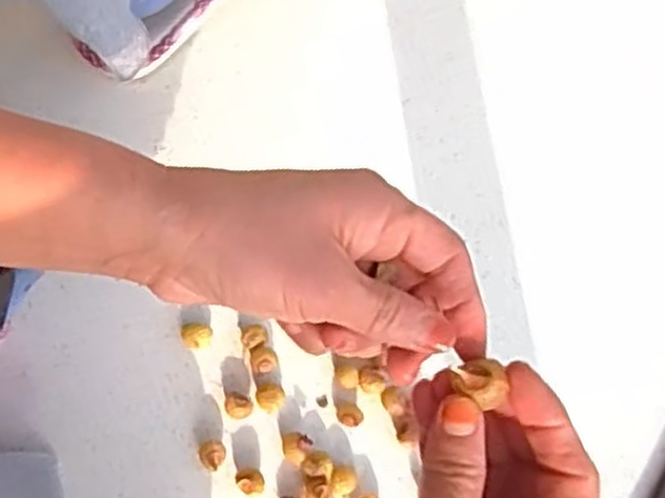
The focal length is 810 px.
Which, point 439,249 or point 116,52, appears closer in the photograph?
point 439,249

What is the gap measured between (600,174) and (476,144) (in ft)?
0.40

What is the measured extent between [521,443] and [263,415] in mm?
271

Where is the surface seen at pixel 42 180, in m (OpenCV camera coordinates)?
(-0.103, -0.024, 0.274)

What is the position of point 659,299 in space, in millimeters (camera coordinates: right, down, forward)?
(244, 37, 675)

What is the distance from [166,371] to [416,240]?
0.31 metres

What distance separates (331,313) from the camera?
0.30 meters

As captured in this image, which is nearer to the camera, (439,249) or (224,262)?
(224,262)

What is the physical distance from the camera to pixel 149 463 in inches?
22.04

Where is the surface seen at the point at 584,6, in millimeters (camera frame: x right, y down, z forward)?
(215, -212, 739)

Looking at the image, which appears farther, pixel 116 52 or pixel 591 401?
pixel 591 401

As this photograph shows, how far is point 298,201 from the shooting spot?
0.30m

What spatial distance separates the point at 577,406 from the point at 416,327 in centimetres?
37.3

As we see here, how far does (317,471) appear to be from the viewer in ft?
1.86

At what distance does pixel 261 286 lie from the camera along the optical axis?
0.29 m

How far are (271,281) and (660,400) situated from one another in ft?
1.46

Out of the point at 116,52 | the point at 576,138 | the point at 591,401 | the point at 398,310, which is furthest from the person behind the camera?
the point at 576,138

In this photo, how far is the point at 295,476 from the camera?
0.57 m

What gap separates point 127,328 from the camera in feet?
1.91

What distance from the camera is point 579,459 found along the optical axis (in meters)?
0.31

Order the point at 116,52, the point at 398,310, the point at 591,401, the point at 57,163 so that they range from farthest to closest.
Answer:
the point at 591,401 > the point at 116,52 > the point at 398,310 > the point at 57,163

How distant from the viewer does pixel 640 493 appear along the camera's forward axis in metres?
0.61

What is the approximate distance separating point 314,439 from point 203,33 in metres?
0.33
